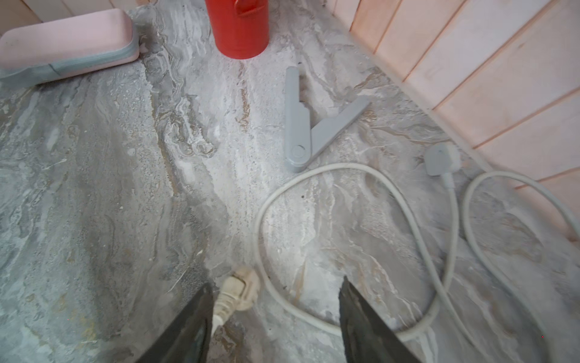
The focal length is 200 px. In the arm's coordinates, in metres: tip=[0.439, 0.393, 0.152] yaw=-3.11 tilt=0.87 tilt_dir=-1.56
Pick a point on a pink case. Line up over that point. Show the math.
Pink case: at (93, 42)
Where the gripper would land: (277, 281)
Gap right in the picture ≈ -0.264 m
Gap up in the picture ≈ 0.289 m
Picture right, in the arm's axes = (cos(yaw), sin(yaw)) = (cos(-3.11), sin(-3.11)) = (-1.000, -0.032)
Picture up, in the arm's axes = (-sin(yaw), cos(yaw)) = (0.032, -1.000)
Move = gap right × picture right + gap up × picture up = -0.264 × (-1.000, -0.032) + 0.289 × (0.032, -1.000) = (0.273, -0.281) m
New position = tip + move = (0.439, 0.393) + (0.273, -0.281) = (0.712, 0.112) m
Distance to move = √(0.273² + (-0.281)²) = 0.392 m
Lined up already (within 0.02 m)? 0.392 ≥ 0.02, so no
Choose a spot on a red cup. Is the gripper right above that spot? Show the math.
Red cup: at (238, 18)
Where the gripper would land: (277, 281)
Gap right in the picture ≈ -0.054 m
Gap up in the picture ≈ 0.305 m
Picture right, in the arm's axes = (cos(yaw), sin(yaw)) = (cos(-3.11), sin(-3.11)) = (-1.000, -0.032)
Picture up, in the arm's axes = (-sin(yaw), cos(yaw)) = (0.032, -1.000)
Move = gap right × picture right + gap up × picture up = -0.054 × (-1.000, -0.032) + 0.305 × (0.032, -1.000) = (0.064, -0.303) m
New position = tip + move = (0.439, 0.393) + (0.064, -0.303) = (0.503, 0.090) m
Distance to move = √(0.064² + (-0.303)²) = 0.310 m
Lined up (within 0.02 m)? 0.310 ≥ 0.02, so no
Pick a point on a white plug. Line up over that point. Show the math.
White plug: at (442, 155)
Where the gripper would land: (277, 281)
Gap right in the picture ≈ 0.197 m
Gap up in the picture ≈ 0.130 m
Picture right, in the arm's axes = (cos(yaw), sin(yaw)) = (cos(-3.11), sin(-3.11)) = (-1.000, -0.032)
Picture up, in the arm's axes = (-sin(yaw), cos(yaw)) = (0.032, -1.000)
Move = gap right × picture right + gap up × picture up = 0.197 × (-1.000, -0.032) + 0.130 × (0.032, -1.000) = (-0.193, -0.136) m
New position = tip + move = (0.439, 0.393) + (-0.193, -0.136) = (0.246, 0.257) m
Distance to move = √((-0.193)² + (-0.136)²) = 0.236 m
Lined up already (within 0.02 m)? 0.236 ≥ 0.02, so no
